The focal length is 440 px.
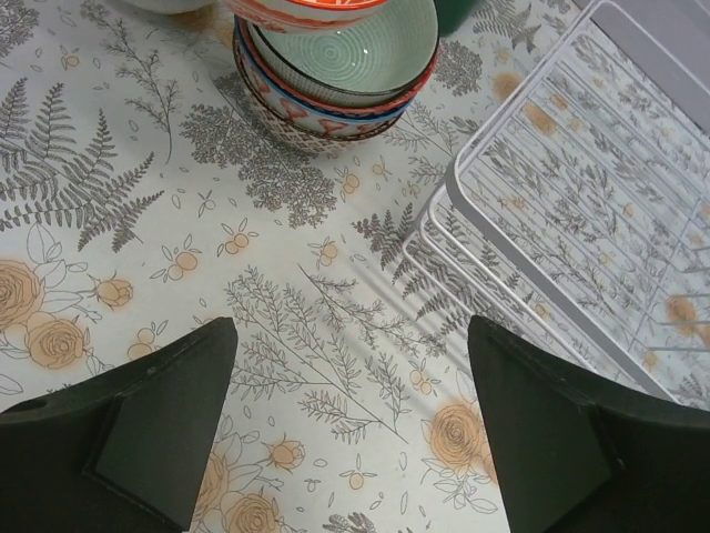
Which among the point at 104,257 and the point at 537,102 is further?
the point at 537,102

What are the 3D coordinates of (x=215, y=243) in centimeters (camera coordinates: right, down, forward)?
(-9.0, -1.8, 28.1)

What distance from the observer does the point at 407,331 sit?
30.7 centimetres

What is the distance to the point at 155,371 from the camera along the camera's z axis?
0.314 ft

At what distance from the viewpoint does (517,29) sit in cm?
44.0

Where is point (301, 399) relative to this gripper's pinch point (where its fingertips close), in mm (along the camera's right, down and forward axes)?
(-32, 60, 122)

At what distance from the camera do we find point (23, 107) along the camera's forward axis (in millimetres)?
267

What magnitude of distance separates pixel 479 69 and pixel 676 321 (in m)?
0.294

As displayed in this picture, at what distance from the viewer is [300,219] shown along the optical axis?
30.5 cm

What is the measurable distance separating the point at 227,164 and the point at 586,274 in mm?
308

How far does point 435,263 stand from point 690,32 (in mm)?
416

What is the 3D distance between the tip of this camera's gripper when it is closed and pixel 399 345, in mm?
160

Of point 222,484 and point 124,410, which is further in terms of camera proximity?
point 222,484

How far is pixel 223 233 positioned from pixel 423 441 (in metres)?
0.190

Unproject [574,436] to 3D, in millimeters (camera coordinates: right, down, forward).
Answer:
(39, 30, 77)

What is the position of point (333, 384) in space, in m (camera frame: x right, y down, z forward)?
(-0.014, 0.073, 0.280)

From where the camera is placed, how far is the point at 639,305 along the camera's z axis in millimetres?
385

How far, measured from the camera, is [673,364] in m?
0.379

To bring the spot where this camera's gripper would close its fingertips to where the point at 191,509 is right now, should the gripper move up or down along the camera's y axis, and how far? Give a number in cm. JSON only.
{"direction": "down", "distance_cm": 4.3}

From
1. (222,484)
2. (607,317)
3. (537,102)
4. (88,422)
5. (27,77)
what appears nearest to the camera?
(88,422)

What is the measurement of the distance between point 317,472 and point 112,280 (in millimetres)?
168

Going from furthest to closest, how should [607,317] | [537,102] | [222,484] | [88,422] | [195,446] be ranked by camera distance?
1. [537,102]
2. [607,317]
3. [222,484]
4. [195,446]
5. [88,422]

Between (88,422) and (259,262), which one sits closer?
(88,422)

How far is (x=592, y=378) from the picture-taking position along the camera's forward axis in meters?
0.092

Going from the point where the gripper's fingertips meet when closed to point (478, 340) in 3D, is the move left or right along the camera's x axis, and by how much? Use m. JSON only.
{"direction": "right", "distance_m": 0.040}

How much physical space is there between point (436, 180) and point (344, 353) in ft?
0.526

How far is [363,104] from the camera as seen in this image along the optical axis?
9.22 inches
